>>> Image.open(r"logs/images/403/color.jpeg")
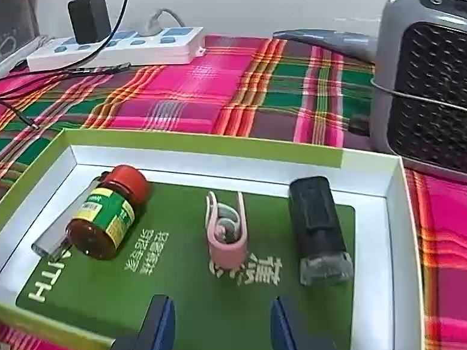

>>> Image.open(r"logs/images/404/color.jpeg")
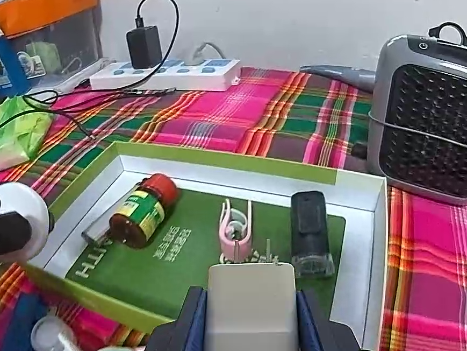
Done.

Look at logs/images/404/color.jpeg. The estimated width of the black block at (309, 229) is 2.5cm.
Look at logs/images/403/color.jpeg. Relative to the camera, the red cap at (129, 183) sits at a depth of 21.8cm.
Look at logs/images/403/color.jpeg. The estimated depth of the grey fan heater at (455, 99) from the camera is 19.6cm.
